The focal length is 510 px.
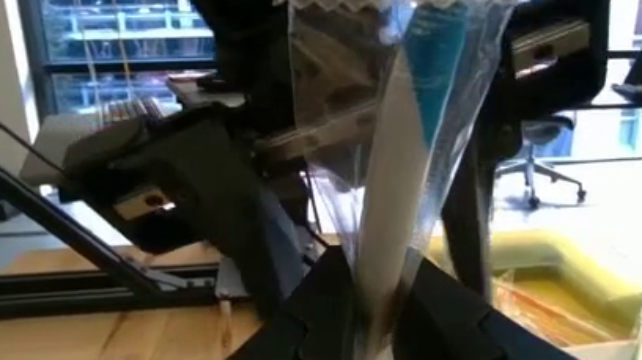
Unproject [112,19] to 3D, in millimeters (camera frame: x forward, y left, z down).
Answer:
(3356, 1378, -1063)

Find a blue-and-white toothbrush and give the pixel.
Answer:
(419, 129)

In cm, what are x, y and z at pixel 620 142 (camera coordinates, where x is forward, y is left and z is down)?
(382.5, -228.1, -28.8)

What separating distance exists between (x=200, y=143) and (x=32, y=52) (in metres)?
3.724

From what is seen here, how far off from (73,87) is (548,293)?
352.3 cm

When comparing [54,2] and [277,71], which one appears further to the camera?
[54,2]

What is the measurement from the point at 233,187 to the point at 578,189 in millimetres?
3724

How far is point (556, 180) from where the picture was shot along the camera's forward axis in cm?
356.8

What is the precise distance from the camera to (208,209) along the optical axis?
0.487ft

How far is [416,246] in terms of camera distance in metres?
0.086

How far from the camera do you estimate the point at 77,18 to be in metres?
3.332

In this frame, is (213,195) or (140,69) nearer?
(213,195)

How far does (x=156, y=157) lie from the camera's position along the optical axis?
6.07 inches

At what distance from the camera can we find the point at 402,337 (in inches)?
3.28

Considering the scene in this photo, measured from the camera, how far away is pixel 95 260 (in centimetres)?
56.4

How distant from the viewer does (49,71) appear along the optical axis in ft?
11.125

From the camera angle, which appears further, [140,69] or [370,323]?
[140,69]

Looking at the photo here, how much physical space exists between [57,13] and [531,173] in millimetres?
3337
